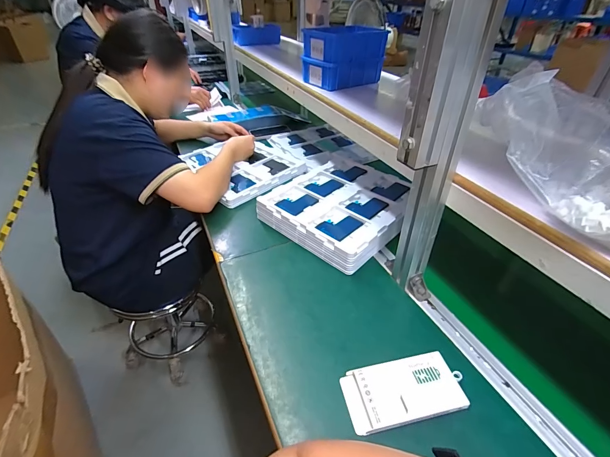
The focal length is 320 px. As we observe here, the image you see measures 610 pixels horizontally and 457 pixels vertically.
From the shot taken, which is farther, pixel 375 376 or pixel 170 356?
pixel 170 356

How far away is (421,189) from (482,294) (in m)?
0.449

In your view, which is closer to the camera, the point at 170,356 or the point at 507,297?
the point at 507,297

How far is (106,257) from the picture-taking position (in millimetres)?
796

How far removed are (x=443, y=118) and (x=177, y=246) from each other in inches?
29.25

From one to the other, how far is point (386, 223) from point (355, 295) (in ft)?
0.581

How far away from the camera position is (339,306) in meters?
0.544

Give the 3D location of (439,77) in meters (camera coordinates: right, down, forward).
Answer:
(0.151, -0.169, 0.352)

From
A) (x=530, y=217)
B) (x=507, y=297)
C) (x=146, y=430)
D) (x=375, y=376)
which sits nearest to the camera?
(x=530, y=217)

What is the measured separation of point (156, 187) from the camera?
70.3 cm

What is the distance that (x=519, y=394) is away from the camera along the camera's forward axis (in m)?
0.437

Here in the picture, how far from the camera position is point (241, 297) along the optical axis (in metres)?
0.553

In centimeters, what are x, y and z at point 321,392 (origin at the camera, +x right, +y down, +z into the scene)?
(2.3, 22.8, 43.8)

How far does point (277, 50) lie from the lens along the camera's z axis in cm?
128.7

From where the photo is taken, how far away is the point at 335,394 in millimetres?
434

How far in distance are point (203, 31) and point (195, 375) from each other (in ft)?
6.498

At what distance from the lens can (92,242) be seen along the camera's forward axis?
2.561 feet

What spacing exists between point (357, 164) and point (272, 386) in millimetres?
610

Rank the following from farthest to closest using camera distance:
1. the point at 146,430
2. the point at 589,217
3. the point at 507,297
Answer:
the point at 146,430, the point at 507,297, the point at 589,217

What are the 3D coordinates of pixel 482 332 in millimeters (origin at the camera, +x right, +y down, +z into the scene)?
(292, 172, 518)

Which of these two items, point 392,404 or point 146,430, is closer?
point 392,404

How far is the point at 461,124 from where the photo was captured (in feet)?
1.334

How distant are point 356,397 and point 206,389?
914 mm
